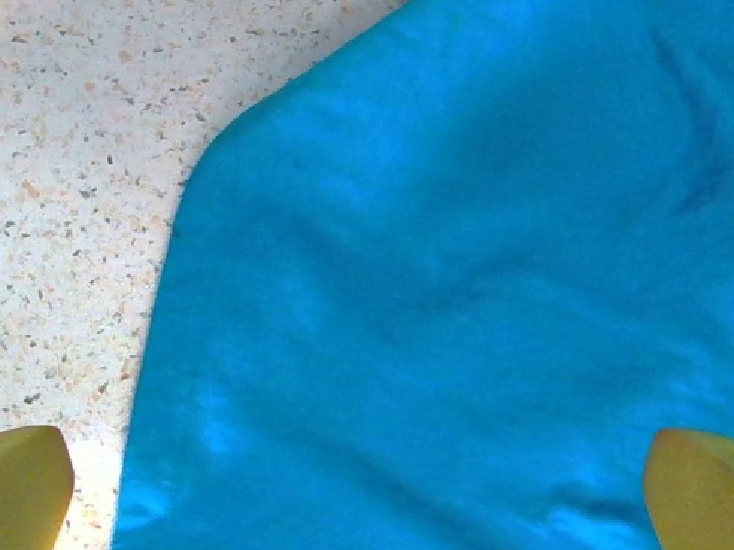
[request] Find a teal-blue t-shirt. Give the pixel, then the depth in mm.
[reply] <496, 307>, 228 mm
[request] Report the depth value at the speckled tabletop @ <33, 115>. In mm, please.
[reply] around 208 mm
